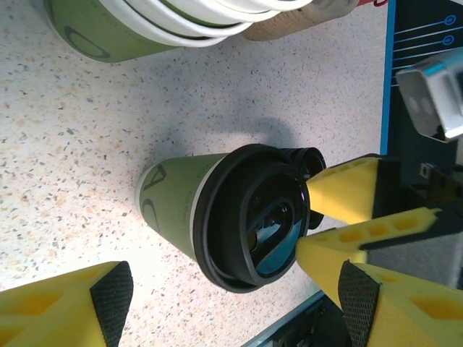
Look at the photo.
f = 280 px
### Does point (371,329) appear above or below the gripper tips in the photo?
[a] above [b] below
[b] below

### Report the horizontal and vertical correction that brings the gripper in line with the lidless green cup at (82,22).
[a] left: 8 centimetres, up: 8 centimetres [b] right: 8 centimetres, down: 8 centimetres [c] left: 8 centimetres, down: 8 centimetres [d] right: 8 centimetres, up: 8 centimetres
[a] left: 8 centimetres, up: 8 centimetres

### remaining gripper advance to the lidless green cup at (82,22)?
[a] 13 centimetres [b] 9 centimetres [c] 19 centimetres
[b] 9 centimetres

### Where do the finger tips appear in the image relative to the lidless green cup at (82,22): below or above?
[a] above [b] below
[b] below

